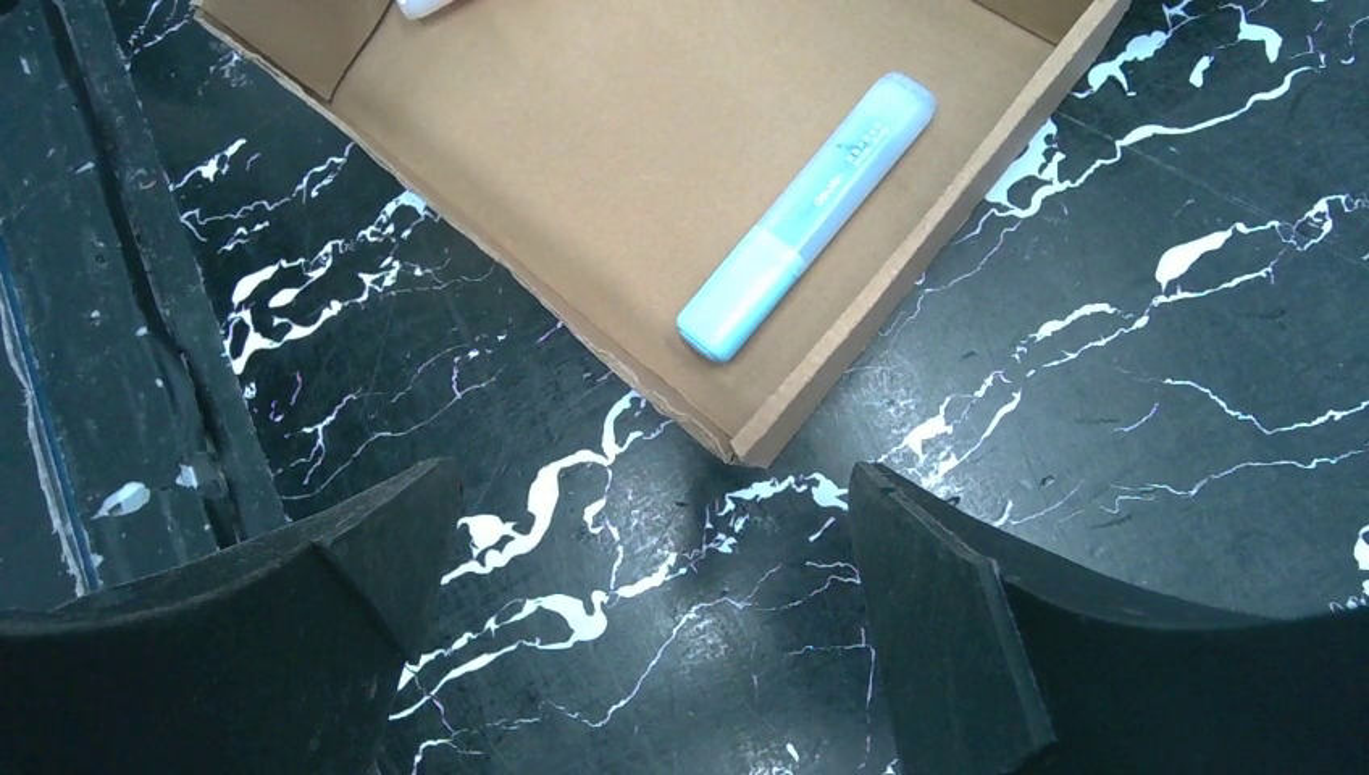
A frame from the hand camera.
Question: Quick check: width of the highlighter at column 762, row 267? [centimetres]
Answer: 2.3 cm.

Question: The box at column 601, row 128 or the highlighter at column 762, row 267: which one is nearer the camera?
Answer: The highlighter.

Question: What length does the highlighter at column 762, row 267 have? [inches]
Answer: 4.7 in.

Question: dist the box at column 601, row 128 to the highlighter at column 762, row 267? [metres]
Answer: 0.094 m.

